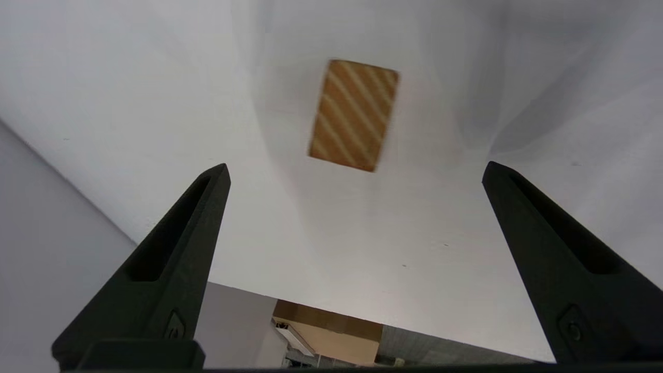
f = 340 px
> How long is it, the small light-wood block in mm?
~35 millimetres
> will need to grip the small light-wood block, how wide is it
Answer in mm.
~25 millimetres
> How far back from the lens is the small light-wood block in mm?
~115 millimetres
